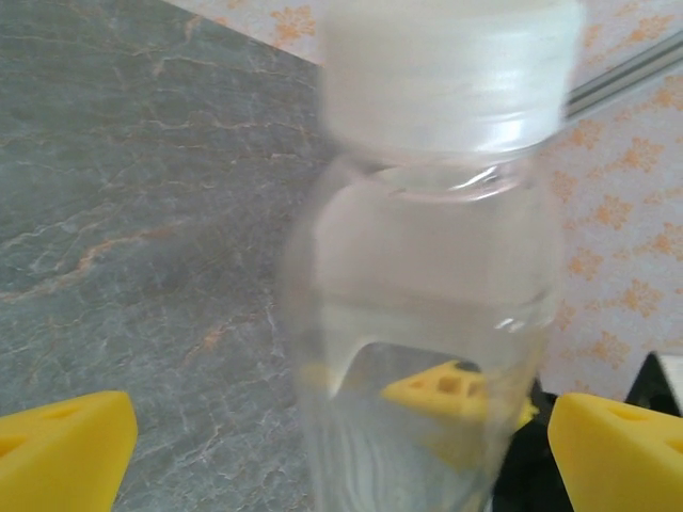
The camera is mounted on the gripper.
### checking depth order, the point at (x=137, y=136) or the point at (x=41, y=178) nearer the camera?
the point at (x=41, y=178)

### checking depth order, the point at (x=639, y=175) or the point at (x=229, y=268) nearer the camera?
the point at (x=229, y=268)

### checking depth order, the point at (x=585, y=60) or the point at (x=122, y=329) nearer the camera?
the point at (x=122, y=329)

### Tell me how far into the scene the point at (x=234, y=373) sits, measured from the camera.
around 360 mm

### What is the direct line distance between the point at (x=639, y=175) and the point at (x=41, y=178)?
around 764 mm

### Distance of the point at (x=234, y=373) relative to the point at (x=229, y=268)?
around 94 mm

